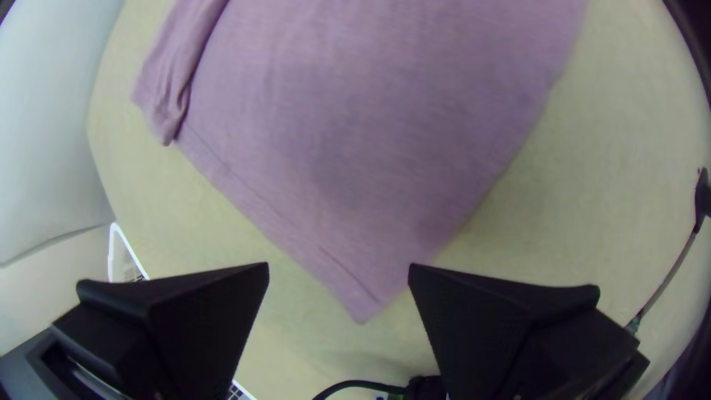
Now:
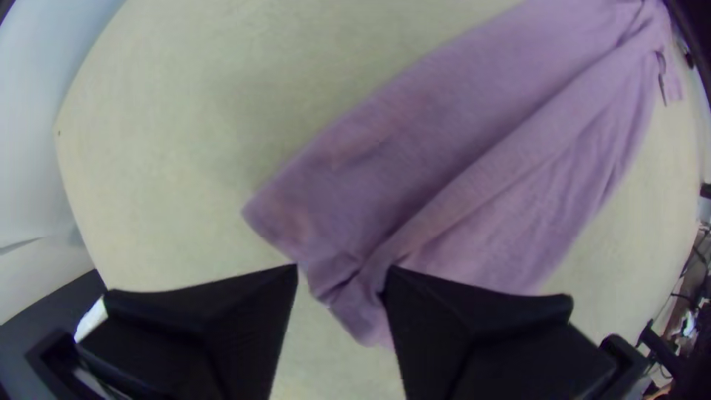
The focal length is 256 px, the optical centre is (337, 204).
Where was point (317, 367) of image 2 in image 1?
[174, 195]
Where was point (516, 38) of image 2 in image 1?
out of view
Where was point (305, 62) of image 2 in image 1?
[154, 30]
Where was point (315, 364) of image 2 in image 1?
[173, 193]
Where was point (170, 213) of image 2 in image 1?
[124, 126]
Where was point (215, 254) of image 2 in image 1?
[136, 134]
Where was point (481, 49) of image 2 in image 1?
out of view
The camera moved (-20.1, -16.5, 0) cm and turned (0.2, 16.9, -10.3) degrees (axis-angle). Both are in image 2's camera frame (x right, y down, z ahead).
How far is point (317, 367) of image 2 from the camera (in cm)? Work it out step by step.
In image 1: (174, 195)
Lens distortion: too large to triangulate
Depth ≈ 16.3 cm
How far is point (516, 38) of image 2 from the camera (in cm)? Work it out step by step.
In image 1: out of view, so can't triangulate
Depth ≈ 10.1 cm
